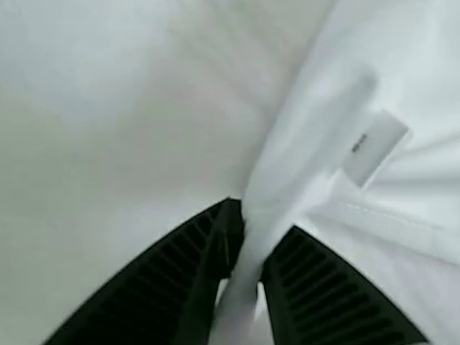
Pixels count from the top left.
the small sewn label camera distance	153 millimeters.
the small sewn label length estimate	23 millimeters.
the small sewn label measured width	10 millimeters.
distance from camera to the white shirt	151 millimeters.
